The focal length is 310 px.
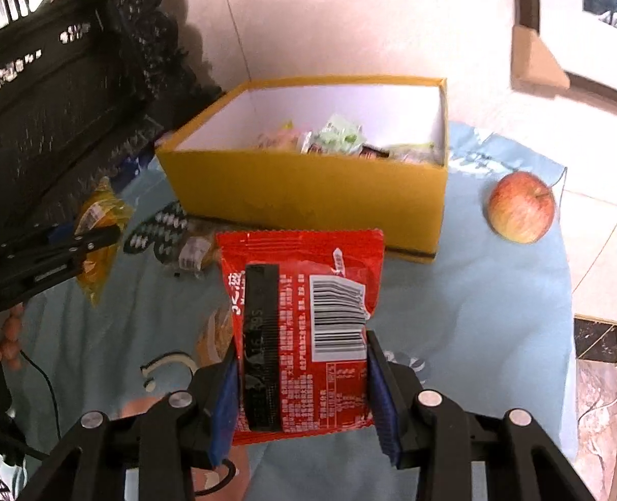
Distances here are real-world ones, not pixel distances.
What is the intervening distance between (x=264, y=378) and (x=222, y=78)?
63.6cm

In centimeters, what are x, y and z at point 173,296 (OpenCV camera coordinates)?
(-15.9, 5.3, 34.1)

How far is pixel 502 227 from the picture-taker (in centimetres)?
29.1

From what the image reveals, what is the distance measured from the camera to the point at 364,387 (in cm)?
9.6

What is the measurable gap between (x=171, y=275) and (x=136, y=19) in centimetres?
49.2

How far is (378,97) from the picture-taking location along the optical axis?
0.407m

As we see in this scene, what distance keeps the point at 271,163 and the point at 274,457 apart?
0.257 m

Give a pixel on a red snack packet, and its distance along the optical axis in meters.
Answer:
(305, 325), 0.102 meters

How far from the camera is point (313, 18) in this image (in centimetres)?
41.3

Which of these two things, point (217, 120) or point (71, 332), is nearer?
point (71, 332)

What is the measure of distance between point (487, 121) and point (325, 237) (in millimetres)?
489

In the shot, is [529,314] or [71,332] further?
[71,332]

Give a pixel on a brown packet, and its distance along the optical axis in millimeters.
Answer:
(196, 252), 345 millimeters

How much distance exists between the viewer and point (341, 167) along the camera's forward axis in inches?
10.15

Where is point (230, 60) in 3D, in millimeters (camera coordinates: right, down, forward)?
(-153, -377, 523)

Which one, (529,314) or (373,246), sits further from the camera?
(529,314)

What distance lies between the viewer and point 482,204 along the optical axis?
1.152ft

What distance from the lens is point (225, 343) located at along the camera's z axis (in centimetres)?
24.4

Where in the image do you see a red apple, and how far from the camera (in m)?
(521,207), 0.260 m

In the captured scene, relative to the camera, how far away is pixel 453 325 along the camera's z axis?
257 mm
